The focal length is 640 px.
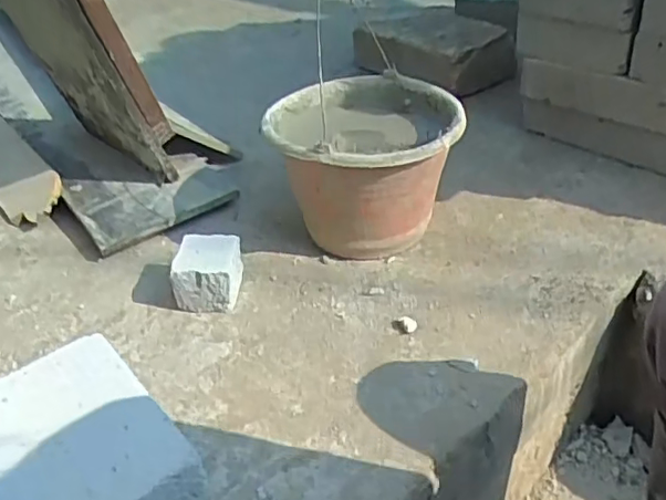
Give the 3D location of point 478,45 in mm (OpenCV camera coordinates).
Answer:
(325, -456, 1438)

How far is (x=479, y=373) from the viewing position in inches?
29.99

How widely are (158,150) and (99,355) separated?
0.47 metres

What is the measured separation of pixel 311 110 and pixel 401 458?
572 millimetres

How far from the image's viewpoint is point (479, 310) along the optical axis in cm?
85.0

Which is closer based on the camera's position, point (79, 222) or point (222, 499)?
point (222, 499)

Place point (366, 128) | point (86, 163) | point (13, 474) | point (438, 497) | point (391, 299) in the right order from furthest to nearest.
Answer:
point (86, 163), point (366, 128), point (391, 299), point (438, 497), point (13, 474)

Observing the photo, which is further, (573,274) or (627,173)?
(627,173)

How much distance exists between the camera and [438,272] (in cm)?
92.1

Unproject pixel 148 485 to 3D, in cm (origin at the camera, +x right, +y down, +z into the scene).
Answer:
(-17.4, 22.2, 60.8)

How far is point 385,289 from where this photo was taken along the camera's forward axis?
90.2cm

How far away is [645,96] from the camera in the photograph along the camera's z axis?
105.1 cm

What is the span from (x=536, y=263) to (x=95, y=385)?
0.60 metres

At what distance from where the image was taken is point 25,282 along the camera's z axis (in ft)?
3.34

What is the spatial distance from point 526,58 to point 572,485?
0.75 meters

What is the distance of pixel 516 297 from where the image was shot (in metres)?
0.87

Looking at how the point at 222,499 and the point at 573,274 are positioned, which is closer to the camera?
the point at 222,499

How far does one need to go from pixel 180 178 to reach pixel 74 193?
0.615 feet

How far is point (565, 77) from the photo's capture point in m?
1.17

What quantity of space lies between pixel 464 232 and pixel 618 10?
437 millimetres

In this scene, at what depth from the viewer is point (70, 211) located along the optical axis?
1122 millimetres

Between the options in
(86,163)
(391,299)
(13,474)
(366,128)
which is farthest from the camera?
(86,163)

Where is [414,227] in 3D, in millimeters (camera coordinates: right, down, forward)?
(120, -33, 947)
